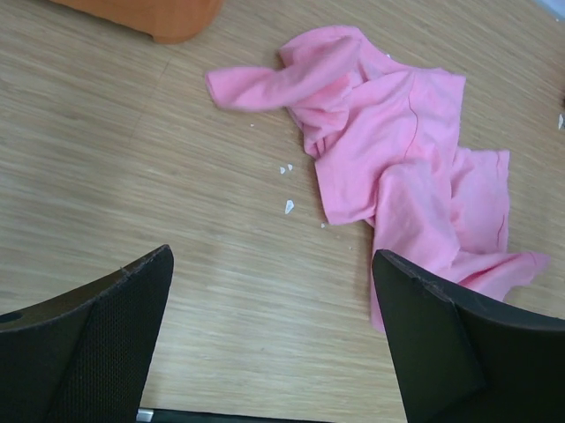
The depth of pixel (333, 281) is 400 millimetres.
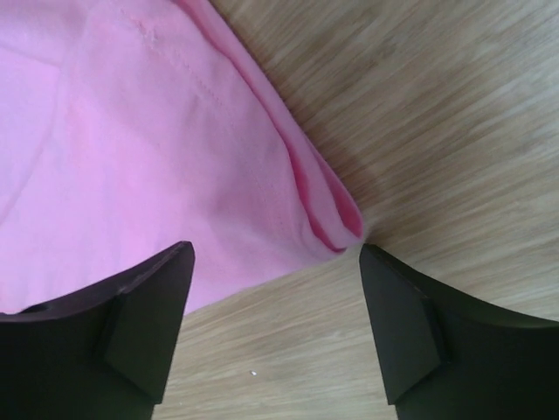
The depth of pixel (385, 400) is 193 millimetres.
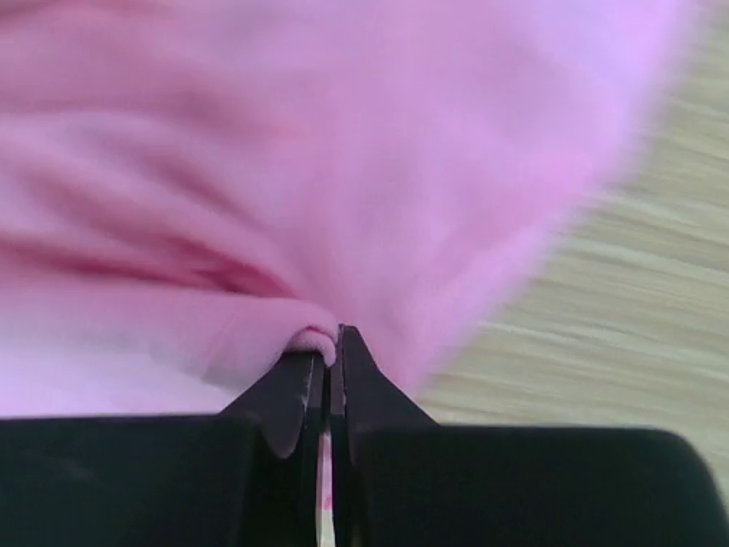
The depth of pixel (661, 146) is 178 millimetres.
